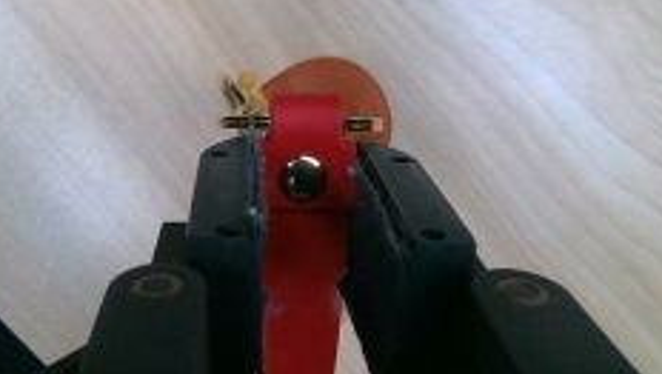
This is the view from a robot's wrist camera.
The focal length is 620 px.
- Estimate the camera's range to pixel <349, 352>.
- approx. 293 millimeters
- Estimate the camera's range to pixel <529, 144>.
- approx. 279 millimeters
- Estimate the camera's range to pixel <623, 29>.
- approx. 274 millimeters
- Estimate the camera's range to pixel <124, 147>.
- approx. 248 millimeters
